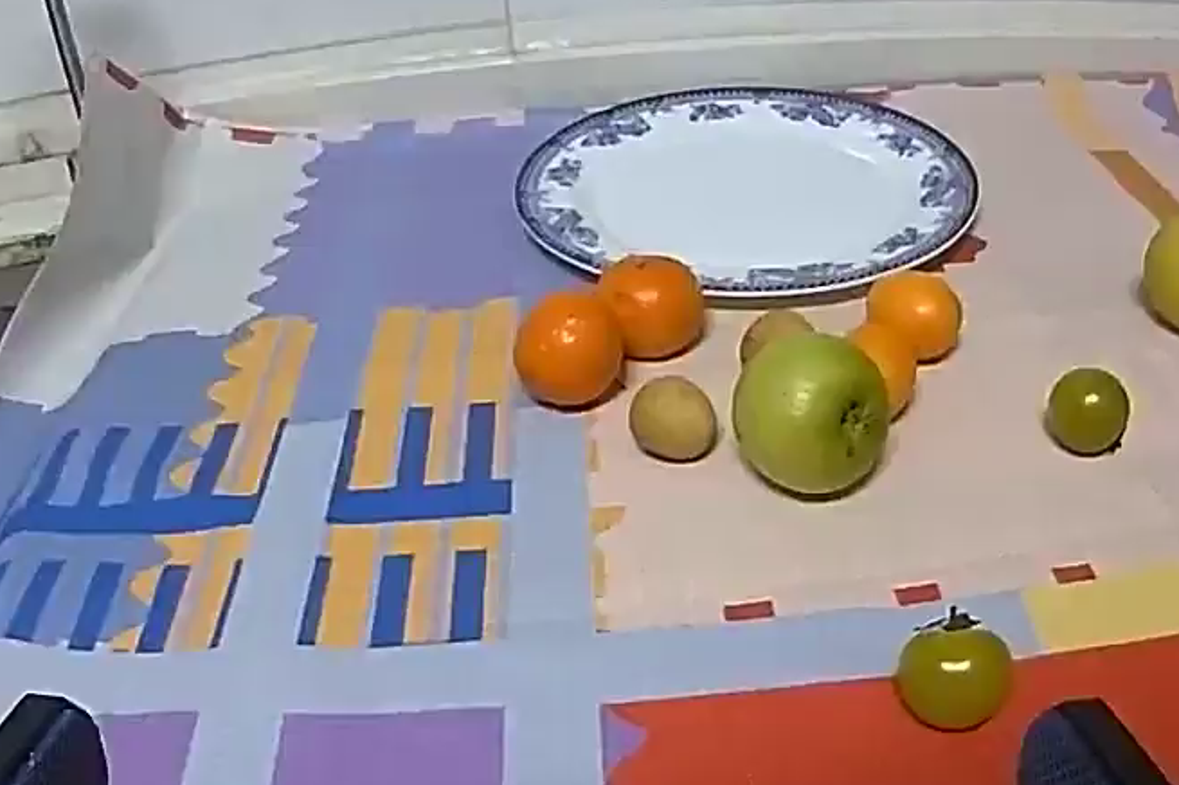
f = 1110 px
Q1. To shove the green apple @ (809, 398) toward the middle of the image, which side of it do you press on, left or right?
(A) right (B) left
A1. (A)

Q2. Is the left half of the image free of the green apple?
(A) yes (B) no
A2. (A)

